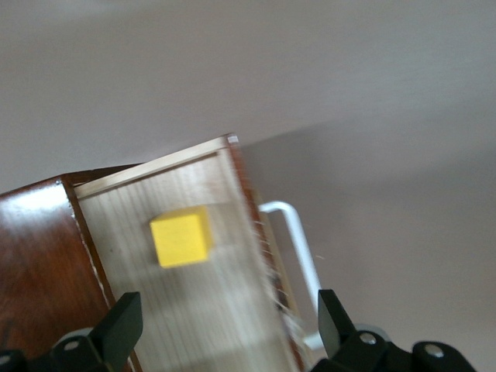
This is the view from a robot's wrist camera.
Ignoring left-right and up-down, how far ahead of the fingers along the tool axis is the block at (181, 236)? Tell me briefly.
Approximately 0.112 m.
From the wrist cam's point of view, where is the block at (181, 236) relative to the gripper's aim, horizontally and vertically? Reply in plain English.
0.051 m to the left and 0.002 m up to line up with the block at (181, 236).
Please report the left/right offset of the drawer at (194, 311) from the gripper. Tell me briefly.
About 0.052 m to the left.
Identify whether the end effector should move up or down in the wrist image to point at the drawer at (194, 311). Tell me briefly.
Head down to aim at the drawer at (194, 311).
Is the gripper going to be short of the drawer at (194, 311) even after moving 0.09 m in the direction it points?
yes
